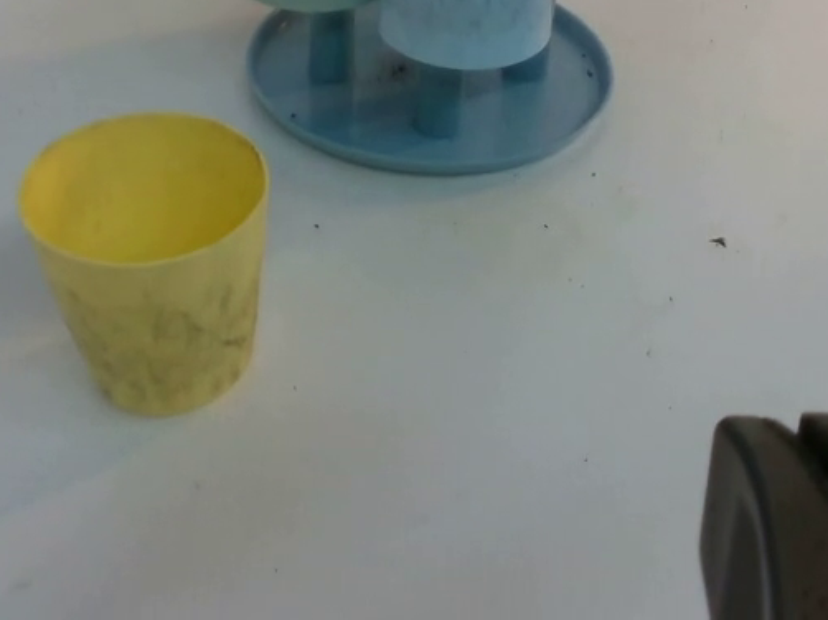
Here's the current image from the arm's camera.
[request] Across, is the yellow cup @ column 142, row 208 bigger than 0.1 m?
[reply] no
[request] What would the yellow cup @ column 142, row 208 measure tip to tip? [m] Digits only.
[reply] 0.100
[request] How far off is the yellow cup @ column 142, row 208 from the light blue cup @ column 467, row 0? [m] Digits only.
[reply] 0.156
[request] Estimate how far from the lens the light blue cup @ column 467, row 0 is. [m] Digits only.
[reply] 0.403
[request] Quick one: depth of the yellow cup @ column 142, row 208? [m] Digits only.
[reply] 0.344
